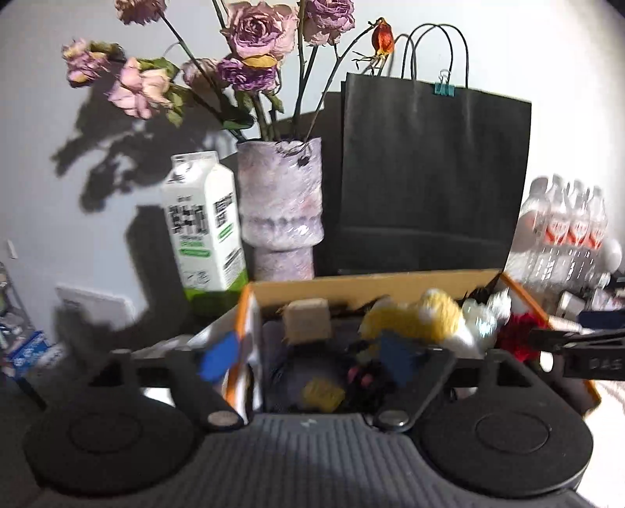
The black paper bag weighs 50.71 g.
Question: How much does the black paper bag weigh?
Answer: The black paper bag weighs 50.71 g.

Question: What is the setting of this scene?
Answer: A cluttered indoor spot against a pale wall

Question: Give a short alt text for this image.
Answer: Gripper facing a box of assorted items

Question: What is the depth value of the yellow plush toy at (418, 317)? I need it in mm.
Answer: 248 millimeters.

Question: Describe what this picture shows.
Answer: Two dark gripper jaws are in front of an open box of assorted small items, with a vase of faded flowers, a white and green carton, a black paper bag and some plastic bottles behind it.

